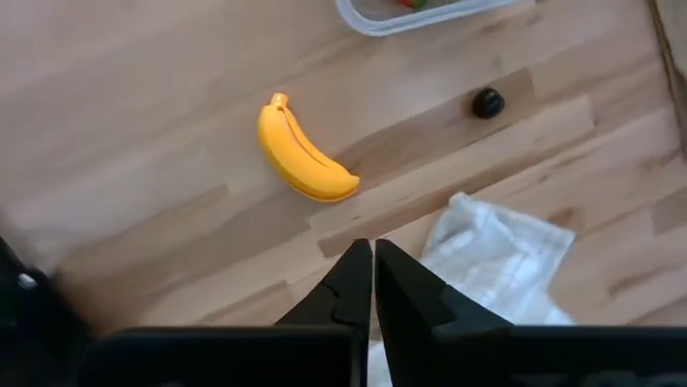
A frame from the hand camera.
Prompt: I want to know how far the dark berry @ (488, 102) is from the camera. Report lengths in m. Reply in plain English.
Response: Its depth is about 0.283 meters.

Prompt: Camera-to-point at (640, 27) range (m)? Reply in plain English.
Response: Around 0.305 meters.

Prompt: How far is the yellow banana @ (304, 162) from the point at (77, 358) (m)? Reply in plain English.
Response: Somewhere around 0.245 meters.

Prompt: Please report the distance between the lens and the point at (91, 344). Report lengths in m. Reply in plain English.
Response: Depth: 0.291 meters.

Prompt: How far is the yellow banana @ (304, 162) from where the picture was taken (m)? Reply in plain English.
Response: Around 0.261 meters.

